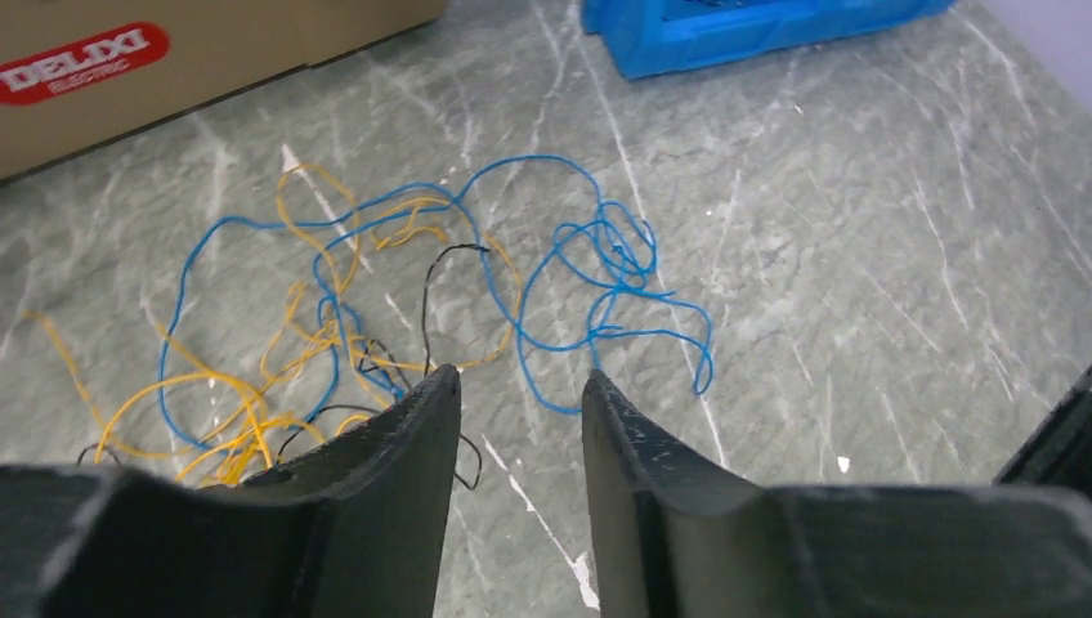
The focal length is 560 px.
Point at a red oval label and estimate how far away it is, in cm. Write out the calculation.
Position in the image: (77, 65)
Endpoints: (75, 41), (89, 84)
Span in the image = sqrt((89 - 75)^2 + (84 - 41)^2) = 45 px
Real span ≈ 2.1 cm
Distance = focal length * real span / span in the image = 560 * 2.1 / 45 = 26.1 cm
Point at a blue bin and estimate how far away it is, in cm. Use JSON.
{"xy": [665, 35], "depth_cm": 35.0}
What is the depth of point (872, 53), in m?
0.463
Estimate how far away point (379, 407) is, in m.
0.303
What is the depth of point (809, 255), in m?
0.387
